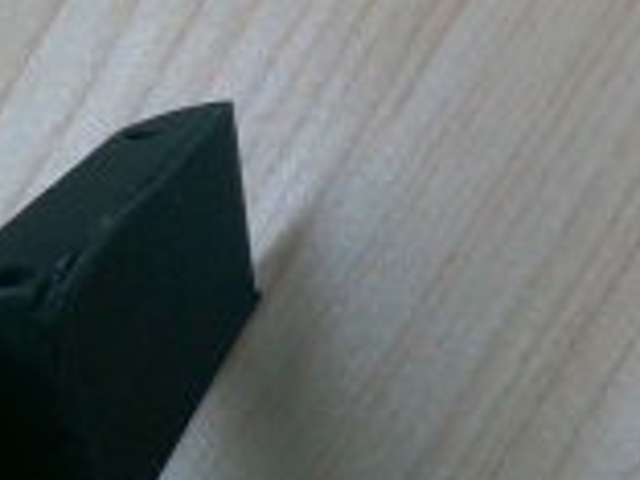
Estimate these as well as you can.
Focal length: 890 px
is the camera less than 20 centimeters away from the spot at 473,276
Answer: Yes.
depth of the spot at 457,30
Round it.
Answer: Approximately 0.11 meters.
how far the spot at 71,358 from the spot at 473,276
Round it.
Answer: Approximately 0.05 meters.
